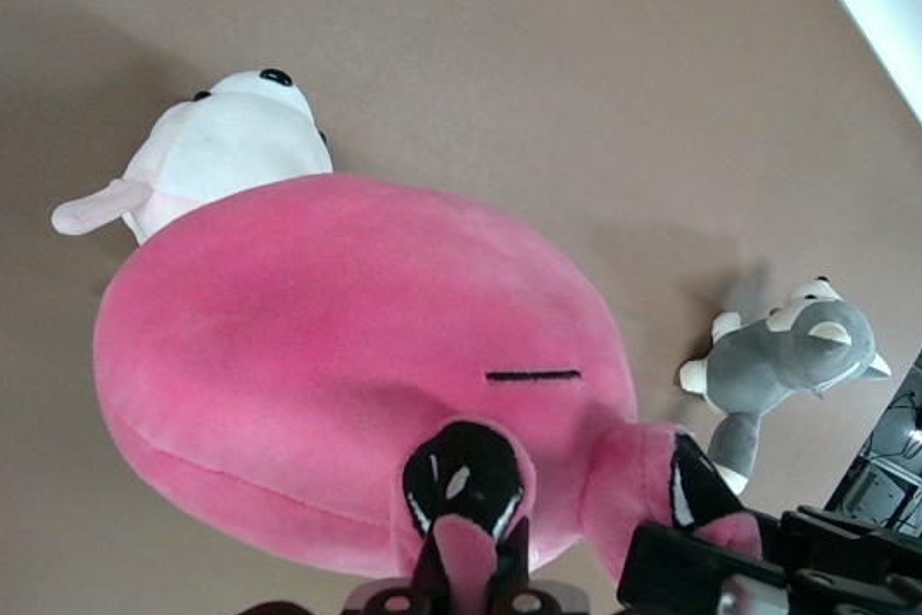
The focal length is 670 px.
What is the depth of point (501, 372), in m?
0.180
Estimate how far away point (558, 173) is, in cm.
61.2
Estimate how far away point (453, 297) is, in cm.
18.3
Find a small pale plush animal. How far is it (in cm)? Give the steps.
Position in the image: (247, 133)
Edges: (58, 207), (311, 111)
Size in pixels = √((311 − 58)² + (207 − 111)²) = 271 px
True size ≈ 12.8 cm
Depth = focal length × true size / size in pixels = 670 × 12.8 / 271 = 31.6 cm
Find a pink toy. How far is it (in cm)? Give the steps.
Position in the image: (347, 363)
Edges: (243, 538), (598, 295)
Size in pixels = √((598 − 243)² + (538 − 295)²) = 430 px
True size ≈ 12.1 cm
Depth = focal length × true size / size in pixels = 670 × 12.1 / 430 = 18.9 cm
